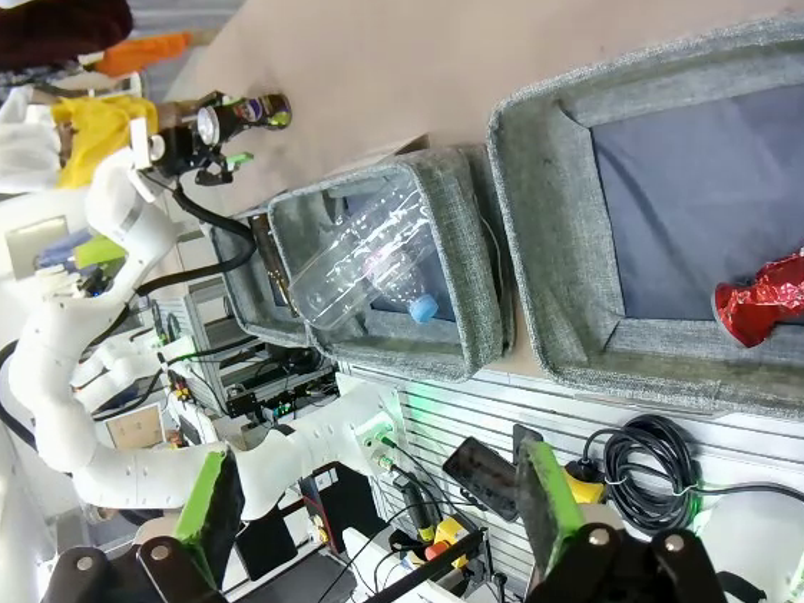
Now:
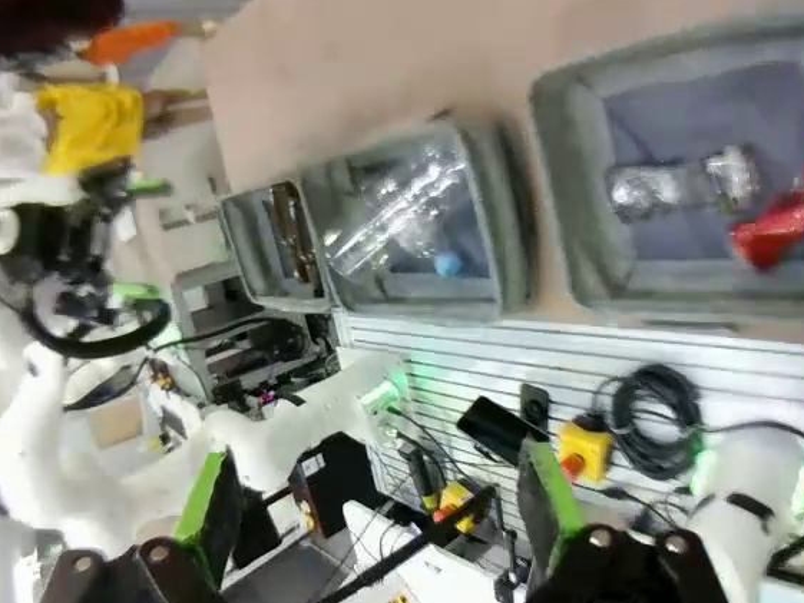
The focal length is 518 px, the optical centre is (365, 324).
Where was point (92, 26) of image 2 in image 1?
[97, 40]
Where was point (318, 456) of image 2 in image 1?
[331, 471]
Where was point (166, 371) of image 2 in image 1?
[183, 382]
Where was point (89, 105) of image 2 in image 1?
[103, 117]
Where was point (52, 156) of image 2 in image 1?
[67, 169]
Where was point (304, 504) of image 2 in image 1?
[317, 518]
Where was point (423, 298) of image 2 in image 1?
[402, 341]
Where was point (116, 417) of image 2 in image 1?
[136, 425]
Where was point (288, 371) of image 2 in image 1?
[304, 383]
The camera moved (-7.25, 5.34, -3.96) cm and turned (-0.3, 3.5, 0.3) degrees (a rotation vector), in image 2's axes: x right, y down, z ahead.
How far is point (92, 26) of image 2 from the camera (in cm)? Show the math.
Match in image 1: (97, 40)
Lens distortion: too large to triangulate
Depth ≈ 152.7 cm
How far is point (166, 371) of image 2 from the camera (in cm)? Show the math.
Match in image 1: (183, 382)
Lens distortion: too large to triangulate
Depth ≈ 261.2 cm
